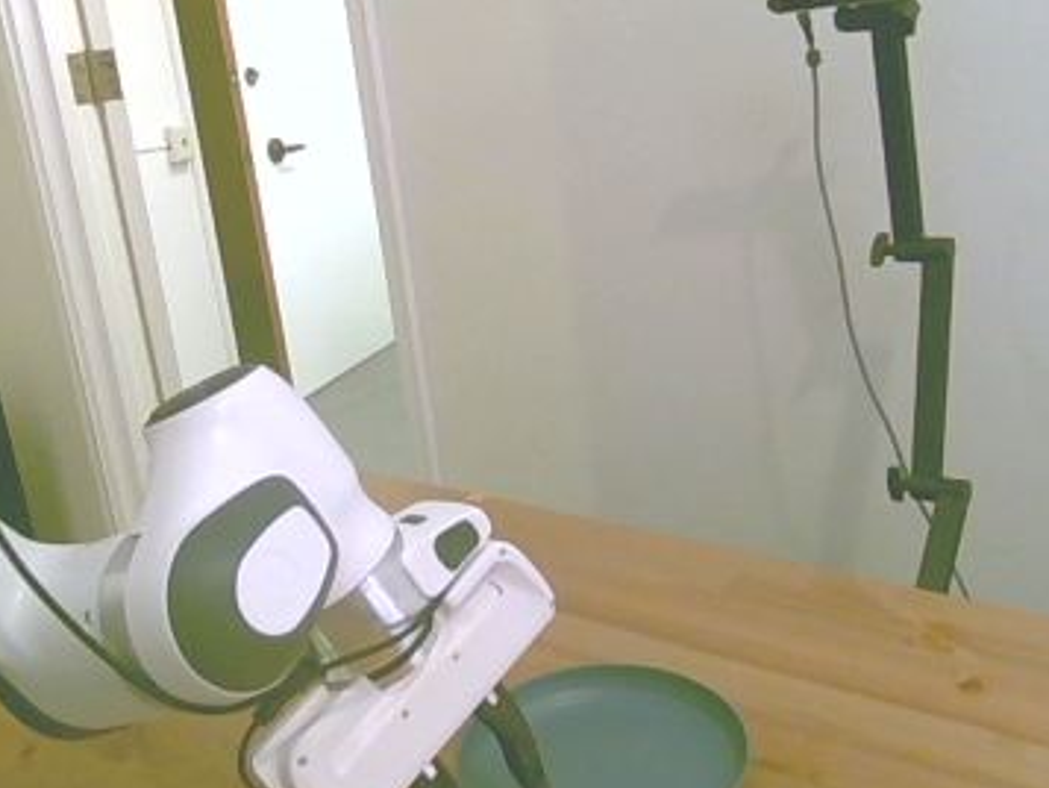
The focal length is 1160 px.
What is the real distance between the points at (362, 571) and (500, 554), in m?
0.11
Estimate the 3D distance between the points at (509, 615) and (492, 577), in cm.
2.6
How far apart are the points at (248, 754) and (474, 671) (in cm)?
14.0
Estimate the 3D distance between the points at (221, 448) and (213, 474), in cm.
1.6
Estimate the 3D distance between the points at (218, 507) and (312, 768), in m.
0.17
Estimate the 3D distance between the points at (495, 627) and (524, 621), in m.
0.02
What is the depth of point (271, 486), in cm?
56.7
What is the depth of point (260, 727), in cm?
61.8
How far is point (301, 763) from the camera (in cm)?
61.6
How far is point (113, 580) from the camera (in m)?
0.54
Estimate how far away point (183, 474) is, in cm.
56.3
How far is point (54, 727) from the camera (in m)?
0.58
